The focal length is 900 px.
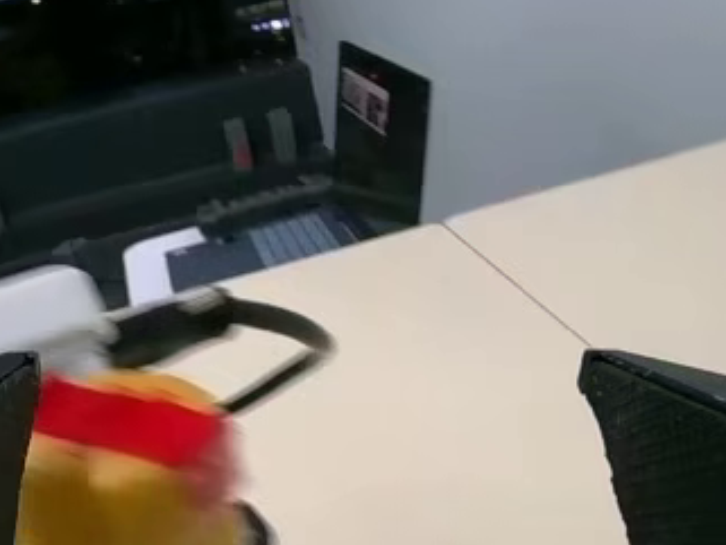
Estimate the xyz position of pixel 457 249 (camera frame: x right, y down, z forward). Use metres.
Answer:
(0.070, -0.016, 0.694)

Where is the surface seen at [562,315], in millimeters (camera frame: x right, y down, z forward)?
(120, 27, 570)

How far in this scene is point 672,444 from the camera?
0.089m

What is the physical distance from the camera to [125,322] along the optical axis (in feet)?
0.710

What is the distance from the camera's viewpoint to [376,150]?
1071mm

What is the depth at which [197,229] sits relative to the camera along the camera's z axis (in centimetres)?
121.7

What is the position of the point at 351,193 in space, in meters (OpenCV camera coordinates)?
(-0.017, -0.100, 1.152)

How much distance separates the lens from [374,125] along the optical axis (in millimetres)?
1065

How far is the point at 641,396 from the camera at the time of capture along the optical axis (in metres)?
0.096

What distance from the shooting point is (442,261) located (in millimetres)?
679

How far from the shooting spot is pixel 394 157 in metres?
1.037

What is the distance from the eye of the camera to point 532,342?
0.545 metres
